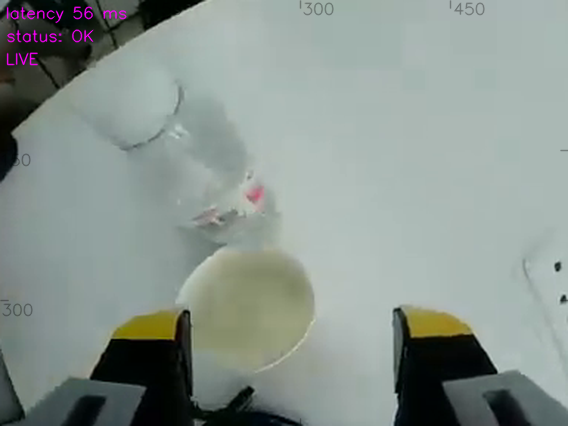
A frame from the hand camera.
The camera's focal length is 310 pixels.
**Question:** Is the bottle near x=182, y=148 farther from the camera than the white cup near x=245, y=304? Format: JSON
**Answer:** {"value": true}

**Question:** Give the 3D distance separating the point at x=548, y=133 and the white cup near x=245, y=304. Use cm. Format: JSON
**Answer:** {"value_cm": 33}

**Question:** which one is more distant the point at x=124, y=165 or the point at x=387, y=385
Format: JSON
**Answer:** {"value": "point at x=124, y=165"}

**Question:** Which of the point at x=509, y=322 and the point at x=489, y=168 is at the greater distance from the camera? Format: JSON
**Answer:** {"value": "point at x=489, y=168"}

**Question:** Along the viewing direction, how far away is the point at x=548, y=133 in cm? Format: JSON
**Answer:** {"value_cm": 23}

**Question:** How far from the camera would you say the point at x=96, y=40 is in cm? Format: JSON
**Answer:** {"value_cm": 129}

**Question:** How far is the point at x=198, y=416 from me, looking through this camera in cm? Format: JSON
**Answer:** {"value_cm": 21}

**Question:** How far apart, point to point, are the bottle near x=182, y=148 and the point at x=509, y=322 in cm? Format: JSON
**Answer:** {"value_cm": 33}

